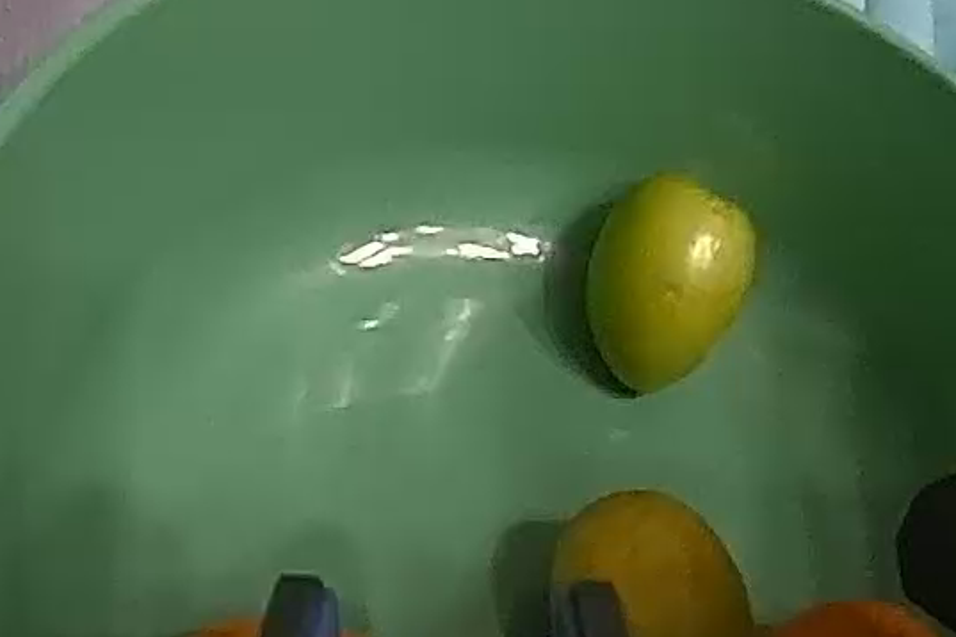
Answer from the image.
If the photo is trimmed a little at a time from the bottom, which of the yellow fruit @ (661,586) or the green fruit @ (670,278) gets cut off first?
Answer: the yellow fruit
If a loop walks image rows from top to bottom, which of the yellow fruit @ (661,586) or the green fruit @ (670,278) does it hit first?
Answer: the green fruit
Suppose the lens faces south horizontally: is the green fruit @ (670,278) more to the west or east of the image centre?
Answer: west
